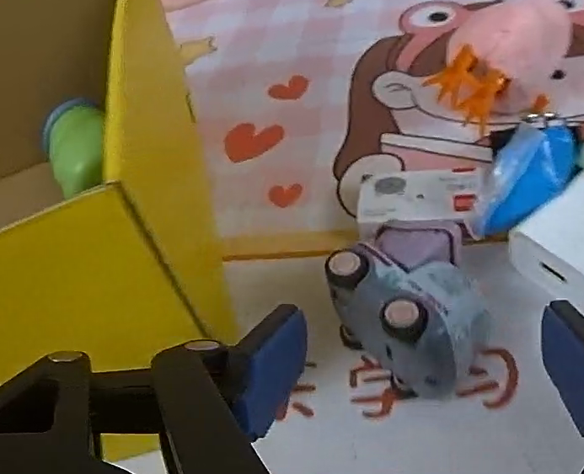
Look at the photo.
(1) How far does the surface at (559,232) sit from the surface at (399,177)?
Solution: approx. 79 mm
(2) From the camera, how far is the surface at (399,177)?
Solution: approx. 268 mm
(3) what is distance of the surface at (153,39) to the camera
Solution: approx. 258 mm
(4) I'd like to know how much farther the surface at (511,201) is than the surface at (421,302) from where the camera is.
Solution: approx. 34 mm
(5) Determine the distance from the surface at (511,201) to the surface at (361,58).
Solution: approx. 175 mm
(6) Please report the distance between the lens and the surface at (361,58).
Solution: approx. 367 mm
(7) Looking at this photo, what's the depth of the surface at (559,232)?
Solution: approx. 213 mm
(8) Are the camera and the surface at (63,460) separated by more than 50 mm?
Solution: yes
